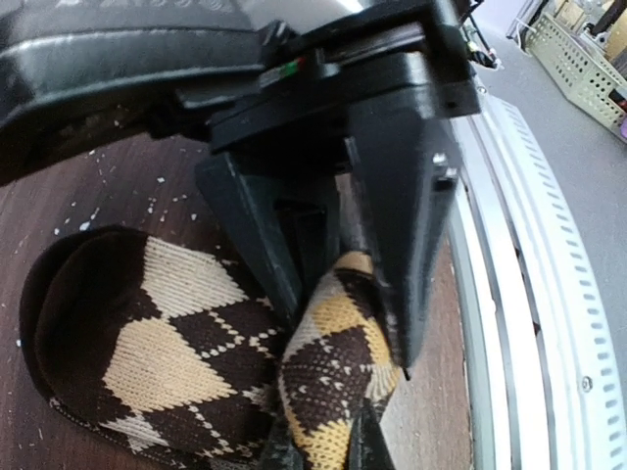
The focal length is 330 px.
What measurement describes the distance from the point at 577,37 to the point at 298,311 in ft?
2.316

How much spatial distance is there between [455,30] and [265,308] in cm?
10.6

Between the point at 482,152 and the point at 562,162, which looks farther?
the point at 562,162

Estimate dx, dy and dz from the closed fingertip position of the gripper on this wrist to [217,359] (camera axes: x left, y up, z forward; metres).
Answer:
(0.036, 0.014, 0.008)

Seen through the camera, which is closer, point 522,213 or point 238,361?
point 238,361

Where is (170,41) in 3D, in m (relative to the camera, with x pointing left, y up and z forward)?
(0.020, 0.026, 0.034)

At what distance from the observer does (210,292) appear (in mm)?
116

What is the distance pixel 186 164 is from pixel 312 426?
13.9 centimetres

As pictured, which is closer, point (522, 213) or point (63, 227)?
point (63, 227)

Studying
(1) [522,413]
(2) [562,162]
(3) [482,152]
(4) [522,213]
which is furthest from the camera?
(2) [562,162]

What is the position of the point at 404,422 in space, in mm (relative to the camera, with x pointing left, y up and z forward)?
(-33, -73, 119)

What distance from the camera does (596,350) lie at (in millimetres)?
157

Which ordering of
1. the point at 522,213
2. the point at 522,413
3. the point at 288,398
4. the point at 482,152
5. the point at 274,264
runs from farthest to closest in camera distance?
1. the point at 482,152
2. the point at 522,213
3. the point at 522,413
4. the point at 274,264
5. the point at 288,398

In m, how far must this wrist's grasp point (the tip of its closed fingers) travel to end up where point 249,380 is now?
0.027

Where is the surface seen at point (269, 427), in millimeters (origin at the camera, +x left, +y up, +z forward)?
(17, -58, 92)

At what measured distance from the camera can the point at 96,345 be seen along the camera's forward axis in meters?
0.091

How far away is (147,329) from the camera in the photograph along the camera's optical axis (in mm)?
100

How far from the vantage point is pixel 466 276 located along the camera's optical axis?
164 mm

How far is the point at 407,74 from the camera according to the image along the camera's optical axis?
0.063 metres

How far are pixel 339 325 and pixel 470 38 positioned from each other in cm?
45.9

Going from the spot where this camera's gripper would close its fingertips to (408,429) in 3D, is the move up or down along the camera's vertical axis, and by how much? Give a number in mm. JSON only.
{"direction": "down", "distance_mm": 23}

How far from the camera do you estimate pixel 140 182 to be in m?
0.145

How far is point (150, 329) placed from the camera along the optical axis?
0.100 m

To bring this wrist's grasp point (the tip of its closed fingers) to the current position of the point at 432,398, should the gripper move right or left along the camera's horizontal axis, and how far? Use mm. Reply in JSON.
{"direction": "right", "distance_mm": 46}

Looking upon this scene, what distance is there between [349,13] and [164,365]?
120mm

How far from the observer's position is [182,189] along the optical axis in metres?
0.149

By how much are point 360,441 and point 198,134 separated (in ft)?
0.367
